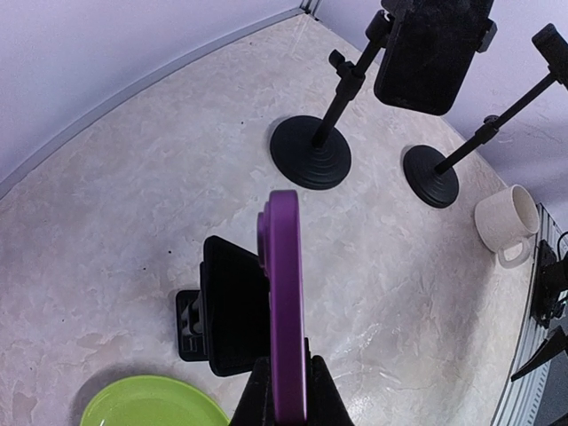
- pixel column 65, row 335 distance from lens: 23.8 cm.
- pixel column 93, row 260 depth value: 27.7 cm.
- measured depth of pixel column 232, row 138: 38.8 cm.
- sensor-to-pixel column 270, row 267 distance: 7.4 cm.
